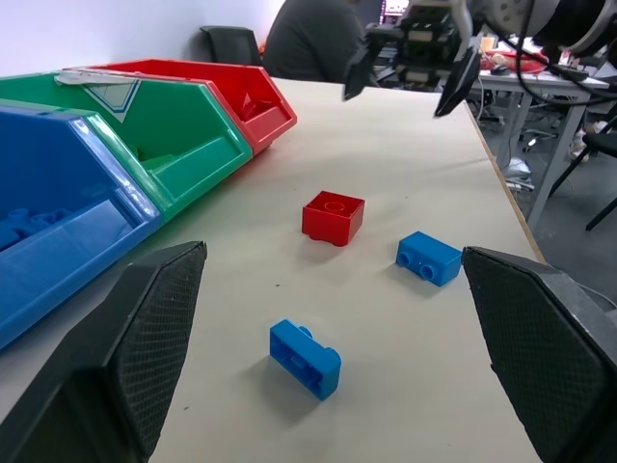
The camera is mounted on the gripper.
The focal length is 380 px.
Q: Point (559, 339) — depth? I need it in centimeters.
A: 6.5 centimeters
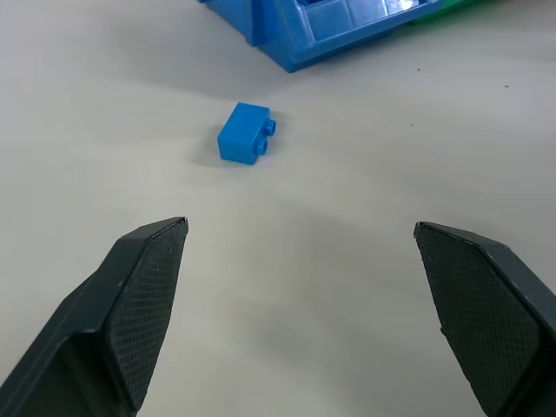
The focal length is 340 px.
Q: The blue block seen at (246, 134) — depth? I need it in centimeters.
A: 18.3 centimeters
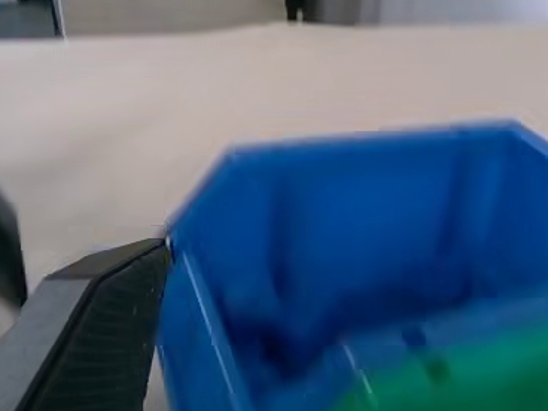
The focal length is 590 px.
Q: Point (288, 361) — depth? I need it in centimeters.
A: 22.5 centimeters
